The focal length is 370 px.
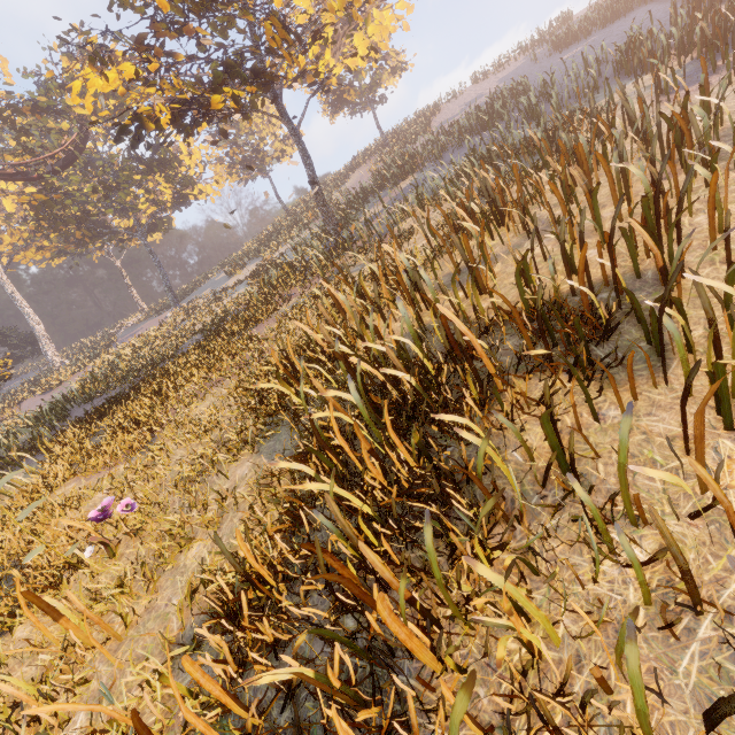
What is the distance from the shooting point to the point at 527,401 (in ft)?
11.5

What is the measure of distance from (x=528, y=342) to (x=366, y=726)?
3455 millimetres

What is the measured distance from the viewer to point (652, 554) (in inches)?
86.4

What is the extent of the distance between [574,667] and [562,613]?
24 cm

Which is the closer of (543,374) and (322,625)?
(322,625)

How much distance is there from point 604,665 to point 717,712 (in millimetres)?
873

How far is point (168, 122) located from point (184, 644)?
13.6m

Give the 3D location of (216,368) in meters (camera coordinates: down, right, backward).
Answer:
(0.02, -4.62, -11.23)

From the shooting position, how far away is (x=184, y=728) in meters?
2.87

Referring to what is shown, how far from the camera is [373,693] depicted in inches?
91.9

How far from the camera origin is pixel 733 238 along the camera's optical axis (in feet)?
13.3

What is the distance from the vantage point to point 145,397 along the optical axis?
11273mm

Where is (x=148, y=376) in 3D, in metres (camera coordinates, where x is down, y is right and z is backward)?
(0.32, -8.07, -13.55)

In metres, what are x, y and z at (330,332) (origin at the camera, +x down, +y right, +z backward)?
(-0.80, -0.86, -8.44)

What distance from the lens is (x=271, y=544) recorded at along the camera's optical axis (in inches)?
151

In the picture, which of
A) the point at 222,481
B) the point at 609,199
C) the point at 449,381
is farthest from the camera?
the point at 609,199

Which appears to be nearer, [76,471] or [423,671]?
[423,671]

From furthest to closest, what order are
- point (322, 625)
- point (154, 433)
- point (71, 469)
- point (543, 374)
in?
point (71, 469) → point (154, 433) → point (543, 374) → point (322, 625)

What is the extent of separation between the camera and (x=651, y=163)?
4.90 meters

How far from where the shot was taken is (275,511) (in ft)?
15.3

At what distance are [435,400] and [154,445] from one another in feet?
25.1

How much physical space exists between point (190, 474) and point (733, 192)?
30.1 feet

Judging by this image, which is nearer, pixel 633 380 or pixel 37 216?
pixel 633 380
